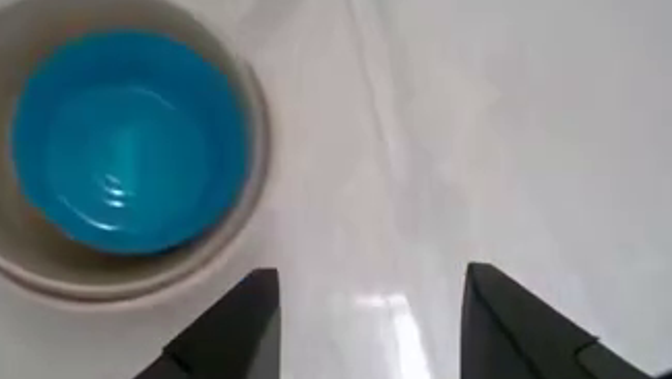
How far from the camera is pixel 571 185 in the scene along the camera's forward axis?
48.0cm

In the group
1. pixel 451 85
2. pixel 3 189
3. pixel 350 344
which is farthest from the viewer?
pixel 451 85

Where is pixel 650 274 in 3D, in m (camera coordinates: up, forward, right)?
(-0.055, 0.463, 0.204)

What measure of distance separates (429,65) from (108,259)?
0.28 m

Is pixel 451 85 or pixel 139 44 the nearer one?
pixel 139 44

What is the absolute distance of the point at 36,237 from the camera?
0.36 metres

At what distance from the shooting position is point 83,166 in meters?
0.36

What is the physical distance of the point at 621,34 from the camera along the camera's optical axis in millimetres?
528

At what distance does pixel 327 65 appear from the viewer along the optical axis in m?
0.50

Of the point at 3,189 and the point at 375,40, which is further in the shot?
the point at 375,40

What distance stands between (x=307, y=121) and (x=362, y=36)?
83mm

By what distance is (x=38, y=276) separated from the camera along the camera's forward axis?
32.5 centimetres

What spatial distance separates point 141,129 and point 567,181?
292 millimetres

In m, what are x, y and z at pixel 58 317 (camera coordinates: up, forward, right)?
(-0.082, 0.413, -0.178)

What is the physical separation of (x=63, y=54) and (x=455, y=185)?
0.27 metres

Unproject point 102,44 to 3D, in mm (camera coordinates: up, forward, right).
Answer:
(84, 373, -135)

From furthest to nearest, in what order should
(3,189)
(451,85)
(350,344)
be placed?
(451,85) → (350,344) → (3,189)

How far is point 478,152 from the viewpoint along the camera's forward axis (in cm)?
48.2

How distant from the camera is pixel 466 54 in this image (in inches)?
20.07

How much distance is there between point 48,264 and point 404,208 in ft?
0.77

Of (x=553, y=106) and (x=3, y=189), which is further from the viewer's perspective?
(x=553, y=106)

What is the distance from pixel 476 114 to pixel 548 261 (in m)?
0.11

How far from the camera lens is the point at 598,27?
52.9 cm
